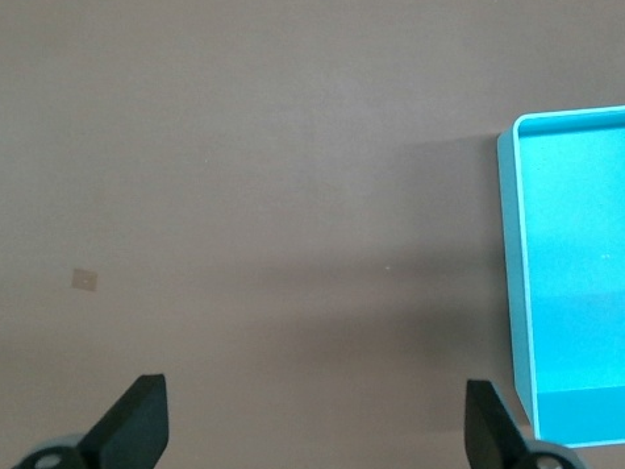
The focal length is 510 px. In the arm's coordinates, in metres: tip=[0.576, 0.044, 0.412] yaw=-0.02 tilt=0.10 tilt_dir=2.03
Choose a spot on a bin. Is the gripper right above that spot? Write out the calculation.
Bin: pixel (509, 270)
Where the gripper would land: (358, 247)
Offset right in the picture ≈ 0.166 m
Offset up in the picture ≈ -0.025 m
Picture right, in the arm's axes = (cos(yaw), sin(yaw)) = (cos(-0.02), sin(-0.02)) = (1.000, -0.020)
Picture up, in the arm's axes = (-sin(yaw), cos(yaw)) = (0.020, 1.000)
Move = offset right × picture right + offset up × picture up = 0.166 × (1.000, -0.020) + (-0.025) × (0.020, 1.000) = (0.166, -0.028) m
Target = tip + move = (0.576, 0.044) + (0.166, -0.028) = (0.742, 0.016) m
Distance to move = √(0.166² + (-0.028)²) = 0.168 m
Lined up (within 0.02 m)? 0.168 ≥ 0.02, so no
